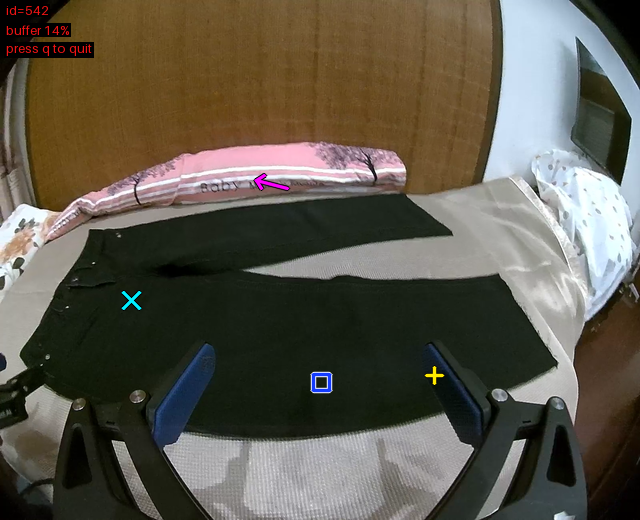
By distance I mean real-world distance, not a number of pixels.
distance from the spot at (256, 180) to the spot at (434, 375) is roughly 51.3 cm
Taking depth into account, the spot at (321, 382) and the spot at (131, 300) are 26.9 cm apart.
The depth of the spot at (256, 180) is 50.3 cm.
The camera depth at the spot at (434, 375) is 9.5 cm.
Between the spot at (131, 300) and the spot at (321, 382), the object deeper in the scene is the spot at (131, 300).
